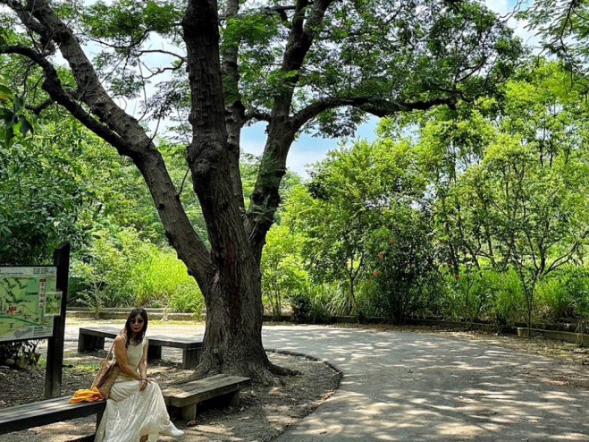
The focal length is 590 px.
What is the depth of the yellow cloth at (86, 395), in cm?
519.1
